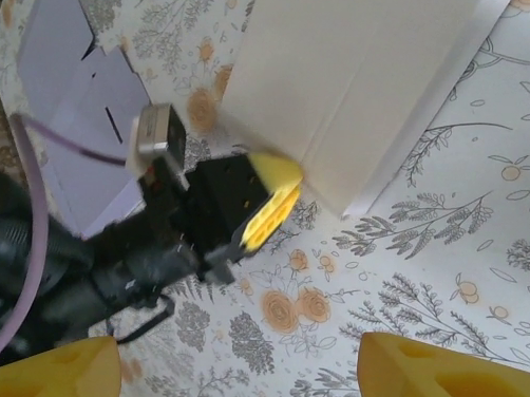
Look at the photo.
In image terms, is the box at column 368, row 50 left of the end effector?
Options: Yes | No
No
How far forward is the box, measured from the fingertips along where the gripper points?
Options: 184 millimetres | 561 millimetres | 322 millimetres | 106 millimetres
184 millimetres
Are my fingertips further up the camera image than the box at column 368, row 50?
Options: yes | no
no
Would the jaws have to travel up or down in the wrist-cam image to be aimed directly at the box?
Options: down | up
up
